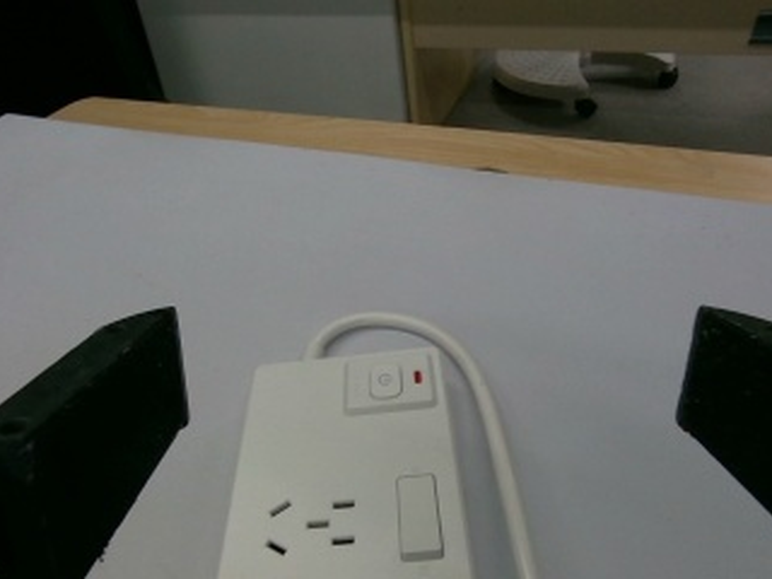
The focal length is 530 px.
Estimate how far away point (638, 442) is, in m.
0.217
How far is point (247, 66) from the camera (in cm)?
154.0
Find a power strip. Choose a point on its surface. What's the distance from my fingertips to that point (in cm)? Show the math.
Where the fingertips would meet: at (424, 319), depth ≈ 11.2 cm
Power strip: at (346, 503), depth ≈ 18.8 cm
Forward = object depth − fingertip depth = 18.8 − 11.2 = 7.6 cm
Right of the fingertips ≈ -2.2 cm
Down from the fingertips ≈ 7.0 cm
Distance = √(forward² + right² + down²) = √(7.6² + (-2.2)² + 7.0²) = 10.6 cm
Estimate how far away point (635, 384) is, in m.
0.237
